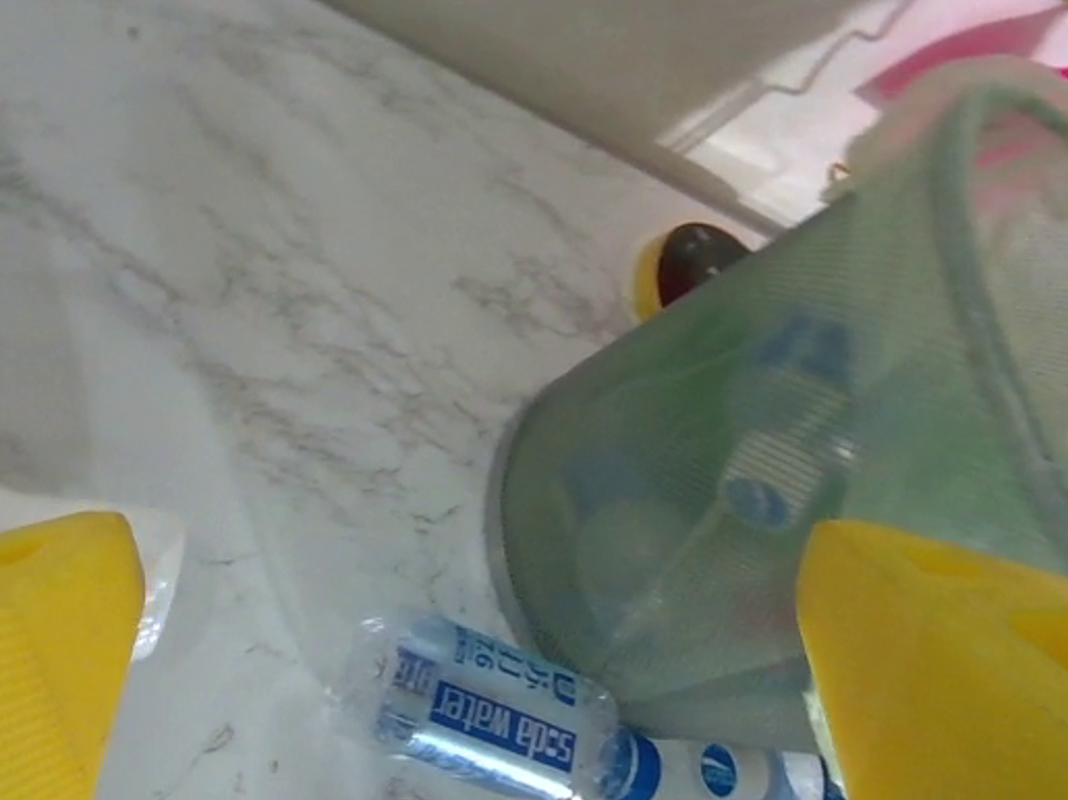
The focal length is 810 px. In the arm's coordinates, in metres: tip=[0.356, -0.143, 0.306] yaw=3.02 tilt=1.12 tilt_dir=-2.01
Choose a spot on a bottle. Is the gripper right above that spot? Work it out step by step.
Bottle: at (448, 697)
Spot straight below the gripper: (56, 685)
Offset right in the image ~ 0.142 m
Offset up in the image ~ 0.001 m
Image right, in the arm's axes = (cos(yaw), sin(yaw)) = (cos(3.02), sin(3.02)) = (-0.993, 0.121)
Image up, in the arm's axes = (-sin(yaw), cos(yaw)) = (-0.121, -0.993)
Move = offset right * image right + offset up * image up = 0.142 * (-0.993, 0.121) + 0.001 * (-0.121, -0.993) = (-0.141, 0.016) m
Target = tip + move = (0.356, -0.143) + (-0.141, 0.016) = (0.215, -0.127) m
Length of the move = sqrt((-0.141)**2 + 0.016**2) = 0.142 m
Lined up (within 0.02 m)? 0.142 >= 0.02, so no
